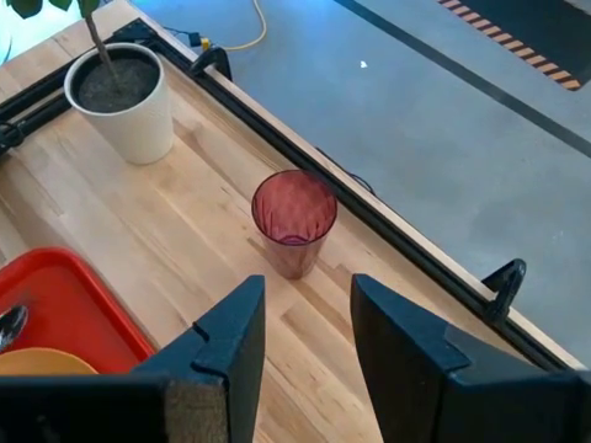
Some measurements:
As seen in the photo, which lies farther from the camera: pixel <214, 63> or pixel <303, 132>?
pixel <303, 132>
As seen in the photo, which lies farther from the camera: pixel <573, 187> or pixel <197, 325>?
pixel <573, 187>
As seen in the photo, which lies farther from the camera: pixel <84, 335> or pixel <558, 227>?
pixel <558, 227>
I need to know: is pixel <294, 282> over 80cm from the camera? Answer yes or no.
no
